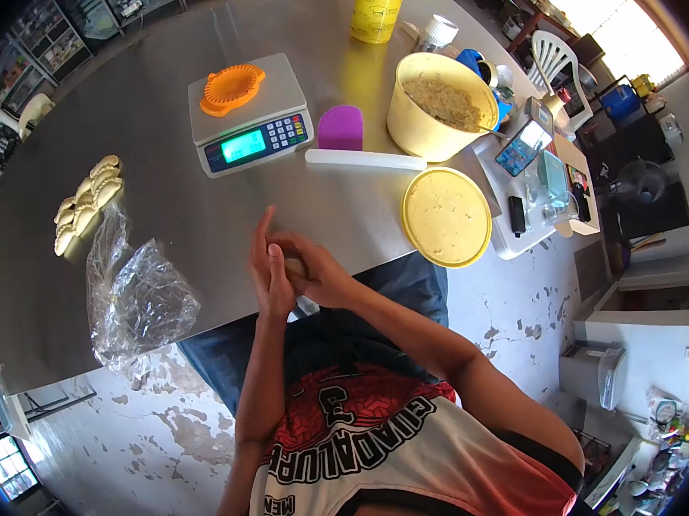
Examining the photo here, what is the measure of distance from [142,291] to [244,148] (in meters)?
0.335

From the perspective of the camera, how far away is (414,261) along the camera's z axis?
1.693ft

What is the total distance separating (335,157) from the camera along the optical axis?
455 millimetres

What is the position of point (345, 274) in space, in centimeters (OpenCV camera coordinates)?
(0.1, 2.3, 36.7)

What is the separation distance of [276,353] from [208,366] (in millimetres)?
224

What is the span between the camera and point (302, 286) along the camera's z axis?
353mm

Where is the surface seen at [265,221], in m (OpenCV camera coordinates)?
(-0.107, -0.050, 0.347)

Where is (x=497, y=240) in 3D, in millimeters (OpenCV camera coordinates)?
(374, -44, 567)

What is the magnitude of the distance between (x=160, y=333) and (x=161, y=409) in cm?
126.5

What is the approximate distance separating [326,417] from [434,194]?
43.7cm

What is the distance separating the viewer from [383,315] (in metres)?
0.369

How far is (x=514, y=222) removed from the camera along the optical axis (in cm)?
54.9

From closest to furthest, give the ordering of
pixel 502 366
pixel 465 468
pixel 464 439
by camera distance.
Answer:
pixel 465 468, pixel 464 439, pixel 502 366

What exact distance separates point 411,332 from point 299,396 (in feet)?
0.726

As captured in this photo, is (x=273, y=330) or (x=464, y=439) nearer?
(x=464, y=439)

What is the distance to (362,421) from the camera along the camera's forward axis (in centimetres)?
32.7

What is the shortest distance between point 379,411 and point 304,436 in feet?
0.388

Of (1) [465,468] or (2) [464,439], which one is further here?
(2) [464,439]

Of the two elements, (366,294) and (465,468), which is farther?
(366,294)

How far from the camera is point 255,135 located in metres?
0.427

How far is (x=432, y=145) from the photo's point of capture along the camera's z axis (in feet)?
1.381

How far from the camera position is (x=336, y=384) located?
403 millimetres

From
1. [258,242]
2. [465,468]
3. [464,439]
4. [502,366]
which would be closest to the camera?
[465,468]
